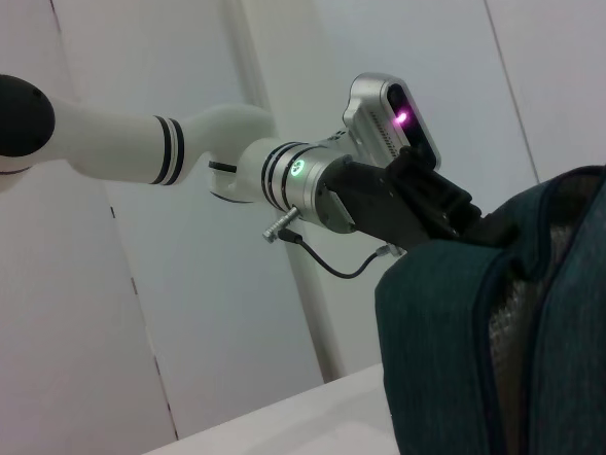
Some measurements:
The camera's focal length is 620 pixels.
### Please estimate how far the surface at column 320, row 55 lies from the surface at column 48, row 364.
0.90 meters.

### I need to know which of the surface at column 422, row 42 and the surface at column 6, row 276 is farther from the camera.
The surface at column 6, row 276.

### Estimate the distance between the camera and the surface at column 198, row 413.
1.50 meters.

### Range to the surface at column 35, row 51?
1.39 meters.

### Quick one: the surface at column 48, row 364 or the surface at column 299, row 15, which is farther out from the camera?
The surface at column 48, row 364.

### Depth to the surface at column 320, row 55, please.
1.11 meters.

